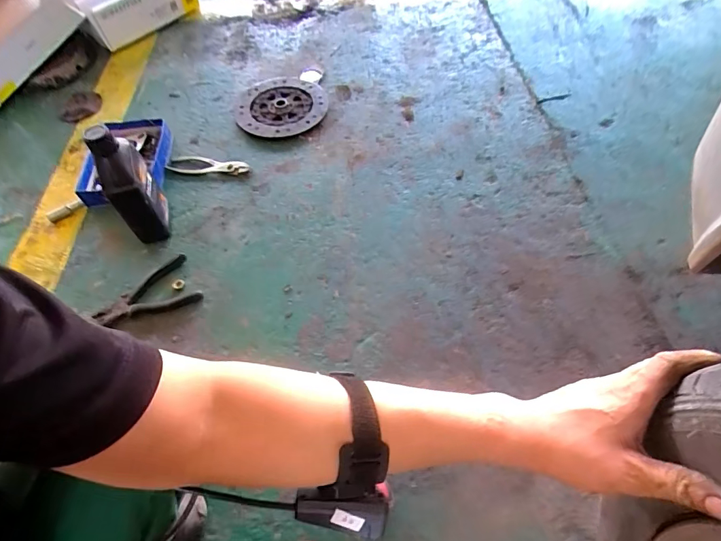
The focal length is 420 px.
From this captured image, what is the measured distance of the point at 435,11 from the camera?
1341 millimetres

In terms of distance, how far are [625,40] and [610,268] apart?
2.625 feet

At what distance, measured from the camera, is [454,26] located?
130.4 cm

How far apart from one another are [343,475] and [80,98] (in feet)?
3.82

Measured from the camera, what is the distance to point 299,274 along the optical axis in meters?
0.78

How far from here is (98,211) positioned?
86.2cm

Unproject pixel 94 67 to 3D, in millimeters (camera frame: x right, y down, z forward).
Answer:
(-696, -529, 1104)

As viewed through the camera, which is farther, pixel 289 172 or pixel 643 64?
pixel 643 64

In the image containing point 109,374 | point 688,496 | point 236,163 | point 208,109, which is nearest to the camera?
point 109,374

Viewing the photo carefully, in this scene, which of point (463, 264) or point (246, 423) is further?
point (463, 264)

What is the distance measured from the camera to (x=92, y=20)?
3.553 feet

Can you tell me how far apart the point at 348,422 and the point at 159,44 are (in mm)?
1275

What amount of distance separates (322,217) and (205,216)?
0.24m

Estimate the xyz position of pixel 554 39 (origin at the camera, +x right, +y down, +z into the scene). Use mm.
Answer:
(560, -665, 1227)

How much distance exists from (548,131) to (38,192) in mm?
1158

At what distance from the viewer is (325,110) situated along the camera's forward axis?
102.8 cm

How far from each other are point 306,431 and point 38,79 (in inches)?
50.68

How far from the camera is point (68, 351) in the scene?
0.21 meters

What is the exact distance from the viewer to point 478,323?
0.72 metres

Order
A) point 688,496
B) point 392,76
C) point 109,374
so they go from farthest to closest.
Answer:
point 392,76 → point 688,496 → point 109,374

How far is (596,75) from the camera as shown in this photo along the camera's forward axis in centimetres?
108.1

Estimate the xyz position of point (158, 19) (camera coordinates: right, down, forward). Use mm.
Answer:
(-572, -711, 1201)

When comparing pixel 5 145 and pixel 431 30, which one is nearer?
pixel 5 145
